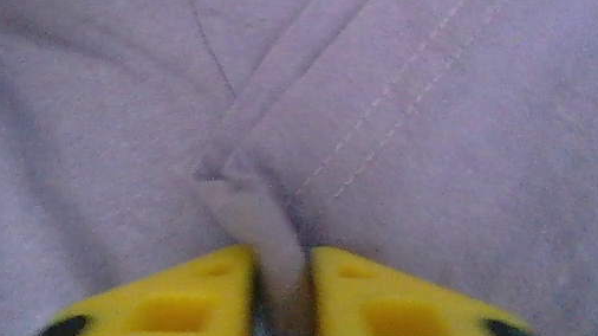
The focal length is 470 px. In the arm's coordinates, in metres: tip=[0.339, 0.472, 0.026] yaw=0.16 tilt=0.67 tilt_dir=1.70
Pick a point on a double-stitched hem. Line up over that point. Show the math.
Double-stitched hem: pixel (414, 81)
Going straight down, the gripper lands at: (285, 268)
Offset right in the image ≈ 0.028 m
Offset up in the image ≈ 0.040 m
Image right, in the arm's axes = (cos(yaw), sin(yaw)) = (cos(0.16), sin(0.16)) = (0.987, 0.159)
Image up, in the arm's axes = (-sin(yaw), cos(yaw)) = (-0.159, 0.987)
Move = offset right · image right + offset up · image up = 0.028 · (0.987, 0.159) + 0.040 · (-0.159, 0.987) = (0.021, 0.044) m
Goal = tip + move = (0.339, 0.472) + (0.021, 0.044) = (0.360, 0.516) m
Distance to move = √(0.021² + 0.044²) = 0.049 m
Lined up before moving (within 0.02 m)? 0.049 ≥ 0.02, so no
